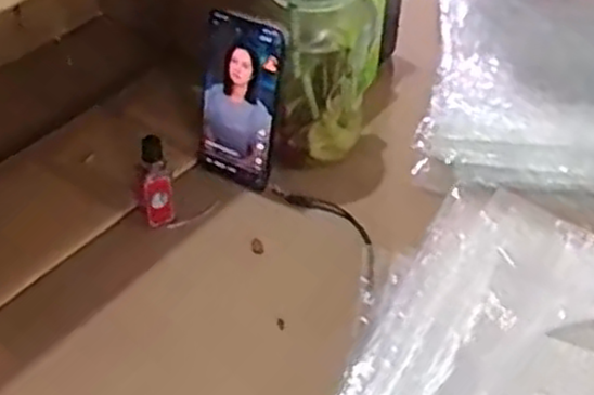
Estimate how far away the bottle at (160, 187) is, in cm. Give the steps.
Opposite edges: (150, 134), (160, 227)
True span ≈ 8.0 cm
Span in pixels = sqrt((160 - 150)^2 + (227 - 134)^2) = 94 px
Focal length ≈ 830 px
Distance = focal length * true span / span in pixels = 830 * 8.0 / 94 = 70.6 cm
